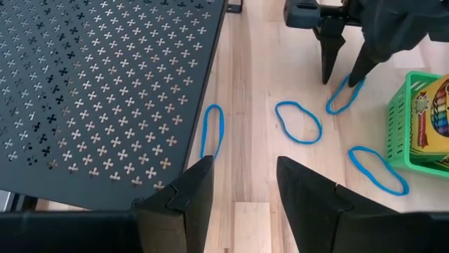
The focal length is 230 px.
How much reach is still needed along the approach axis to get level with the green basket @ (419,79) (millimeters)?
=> 163
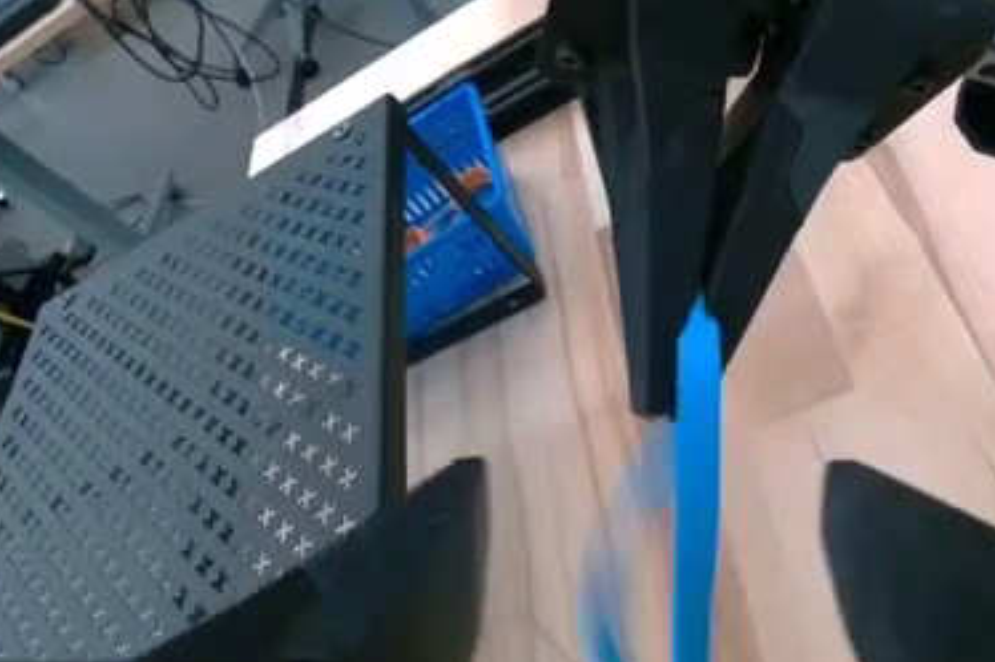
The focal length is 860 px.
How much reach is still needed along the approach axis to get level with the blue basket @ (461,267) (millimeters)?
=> 338
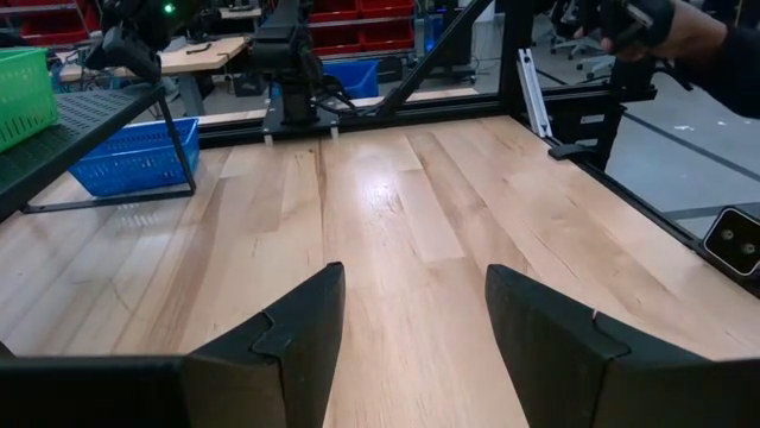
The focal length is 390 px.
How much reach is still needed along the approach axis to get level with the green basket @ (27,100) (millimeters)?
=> 210
